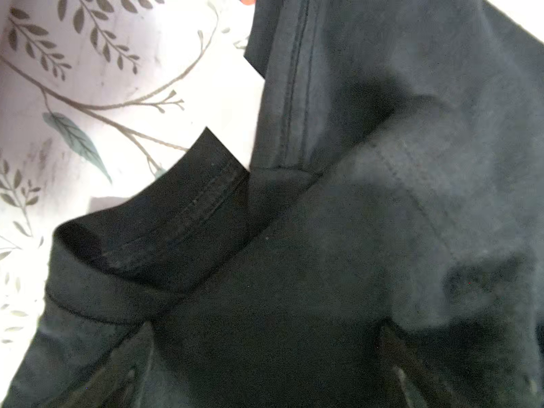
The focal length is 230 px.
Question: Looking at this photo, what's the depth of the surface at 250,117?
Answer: ~10.2 cm

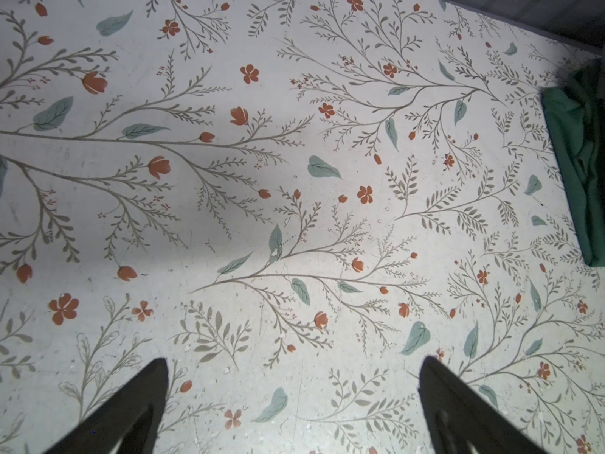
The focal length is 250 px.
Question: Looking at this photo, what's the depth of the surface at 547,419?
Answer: ~25.6 cm

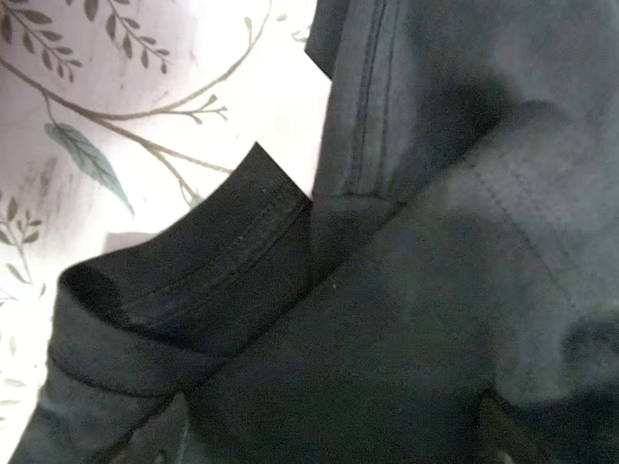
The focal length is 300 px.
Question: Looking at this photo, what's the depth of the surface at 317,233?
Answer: ~10.0 cm

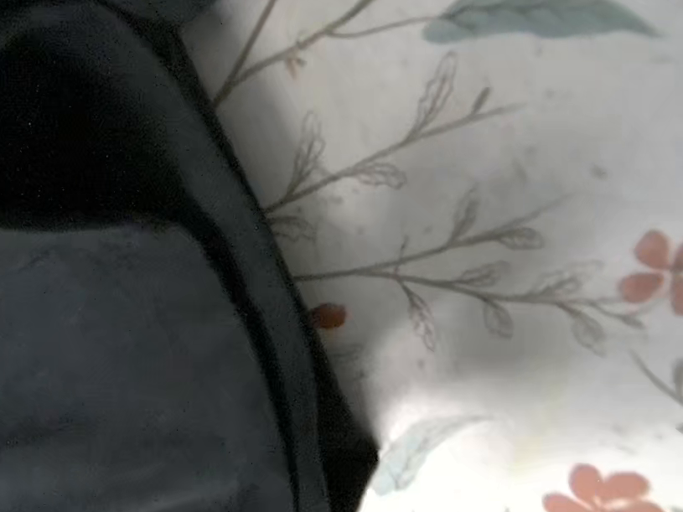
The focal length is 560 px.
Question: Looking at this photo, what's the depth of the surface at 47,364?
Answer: ~13.0 cm

